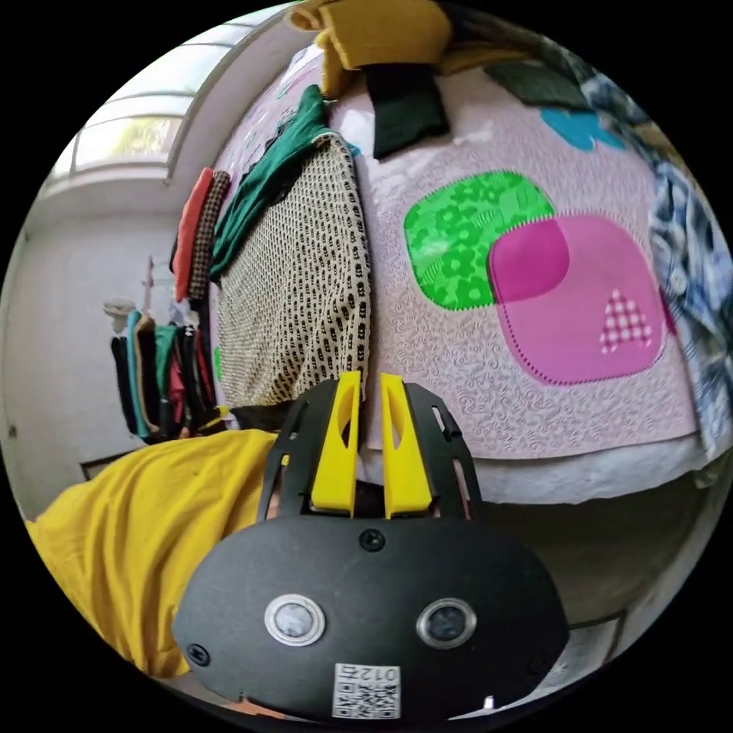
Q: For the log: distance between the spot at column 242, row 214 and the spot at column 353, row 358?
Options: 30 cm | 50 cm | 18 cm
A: 50 cm
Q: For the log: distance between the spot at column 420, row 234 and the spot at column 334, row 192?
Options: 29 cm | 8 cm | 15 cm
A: 15 cm
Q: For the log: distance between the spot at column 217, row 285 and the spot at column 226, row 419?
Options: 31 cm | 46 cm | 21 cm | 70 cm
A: 46 cm
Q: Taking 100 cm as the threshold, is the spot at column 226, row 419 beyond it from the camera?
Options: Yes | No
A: No
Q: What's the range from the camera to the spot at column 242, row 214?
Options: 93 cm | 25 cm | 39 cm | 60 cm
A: 39 cm
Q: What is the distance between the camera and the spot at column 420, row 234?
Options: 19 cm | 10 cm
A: 19 cm
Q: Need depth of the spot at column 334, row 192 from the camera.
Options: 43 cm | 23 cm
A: 23 cm
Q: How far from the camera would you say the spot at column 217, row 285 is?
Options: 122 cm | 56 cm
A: 56 cm
